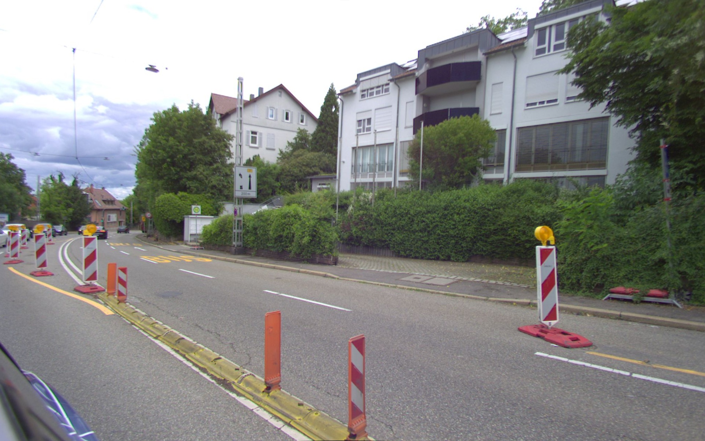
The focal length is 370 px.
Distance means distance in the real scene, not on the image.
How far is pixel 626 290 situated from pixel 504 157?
1615 centimetres

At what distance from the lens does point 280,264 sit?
49.2 ft

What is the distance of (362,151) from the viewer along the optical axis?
101 ft

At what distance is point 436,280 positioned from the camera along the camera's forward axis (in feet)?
34.1

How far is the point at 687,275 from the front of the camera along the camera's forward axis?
684 centimetres

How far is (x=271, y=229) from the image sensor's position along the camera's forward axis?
16241 mm

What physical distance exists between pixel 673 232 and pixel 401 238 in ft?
35.5

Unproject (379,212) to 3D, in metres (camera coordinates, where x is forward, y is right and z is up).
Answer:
(18.77, 1.65, 0.35)

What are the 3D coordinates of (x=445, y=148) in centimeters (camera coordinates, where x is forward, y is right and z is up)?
(1701, 457, 319)

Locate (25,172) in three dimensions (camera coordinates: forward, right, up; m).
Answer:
(52.61, -46.13, 6.52)

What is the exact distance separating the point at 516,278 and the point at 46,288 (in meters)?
12.4

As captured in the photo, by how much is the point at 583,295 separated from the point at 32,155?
154 feet

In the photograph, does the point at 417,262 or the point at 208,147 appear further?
the point at 208,147

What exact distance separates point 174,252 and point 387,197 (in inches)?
589

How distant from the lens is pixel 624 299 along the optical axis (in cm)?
727

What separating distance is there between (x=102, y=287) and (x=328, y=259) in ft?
24.4

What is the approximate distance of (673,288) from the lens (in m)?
6.93

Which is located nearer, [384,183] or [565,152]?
[565,152]

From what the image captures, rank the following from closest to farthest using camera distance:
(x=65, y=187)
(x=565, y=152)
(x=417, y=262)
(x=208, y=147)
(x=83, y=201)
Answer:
(x=417, y=262), (x=565, y=152), (x=208, y=147), (x=65, y=187), (x=83, y=201)

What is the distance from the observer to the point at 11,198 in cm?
4613

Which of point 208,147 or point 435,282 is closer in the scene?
point 435,282

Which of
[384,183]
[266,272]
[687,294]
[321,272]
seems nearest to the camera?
[687,294]

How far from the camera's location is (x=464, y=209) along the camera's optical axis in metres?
15.3
